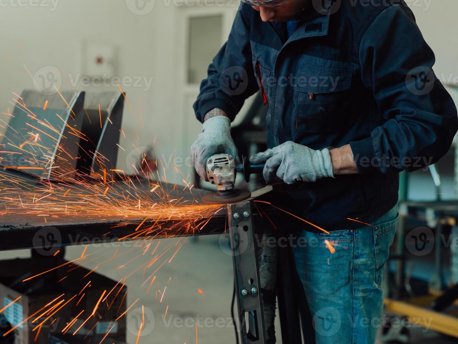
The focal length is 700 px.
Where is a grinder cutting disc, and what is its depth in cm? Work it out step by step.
Pixel: (226, 197)
Edges: (202, 199), (251, 194)
Size in the image = sqrt((251 - 202)^2 + (199 - 194)^2) = 49 px
Real size: about 12.2 cm
Depth = focal length * real size / size in the image = 700 * 12.2 / 49 = 174.3 cm
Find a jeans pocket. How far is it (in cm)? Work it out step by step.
Pixel: (383, 245)
Edges: (377, 283), (388, 221)
Size in the image = sqrt((388 - 377)^2 + (283 - 221)^2) = 63 px
Real size: about 15.5 cm
Depth = focal length * real size / size in the image = 700 * 15.5 / 63 = 172.2 cm
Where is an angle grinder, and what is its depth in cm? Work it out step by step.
Pixel: (227, 179)
Edges: (209, 203), (244, 157)
Size in the image = sqrt((244 - 209)^2 + (203 - 157)^2) = 58 px
Real size: about 14.4 cm
Depth = focal length * real size / size in the image = 700 * 14.4 / 58 = 173.8 cm
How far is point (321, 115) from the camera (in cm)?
167.6
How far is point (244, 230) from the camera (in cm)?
158.5
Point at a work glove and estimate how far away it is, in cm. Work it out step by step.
Pixel: (294, 163)
Edges: (249, 161), (332, 165)
Size in the image = sqrt((332 - 249)^2 + (165 - 161)^2) = 83 px
Real size: about 19.6 cm
Depth = focal length * real size / size in the image = 700 * 19.6 / 83 = 165.3 cm
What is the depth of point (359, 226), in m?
1.692
